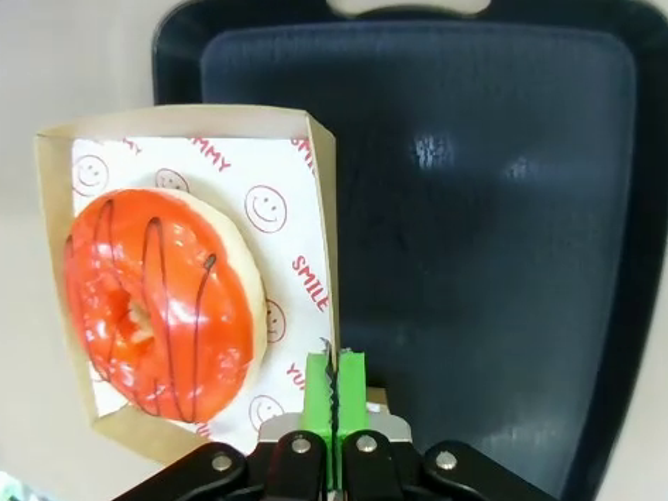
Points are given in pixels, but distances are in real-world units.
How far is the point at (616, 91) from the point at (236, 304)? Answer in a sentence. The vector from the point at (616, 91) to the point at (236, 304) has a length of 22.3 centimeters.
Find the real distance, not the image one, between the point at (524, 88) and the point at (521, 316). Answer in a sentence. A string stretched from the point at (524, 88) to the point at (521, 316) would measure 13.0 centimeters.
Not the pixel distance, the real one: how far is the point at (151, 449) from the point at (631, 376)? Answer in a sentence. As the crow flies, the point at (151, 449) to the point at (631, 376) is 25.9 centimeters.
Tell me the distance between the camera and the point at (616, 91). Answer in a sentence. Seen from the camera, the point at (616, 91) lies at a depth of 23.5 centimeters.
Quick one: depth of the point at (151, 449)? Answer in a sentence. In this image, the depth of the point at (151, 449) is roughly 20.8 centimeters.
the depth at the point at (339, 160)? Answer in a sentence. From the lens, the point at (339, 160) is about 28.4 centimeters away.
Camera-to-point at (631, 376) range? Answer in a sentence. The camera sees the point at (631, 376) at a depth of 25.6 centimeters.
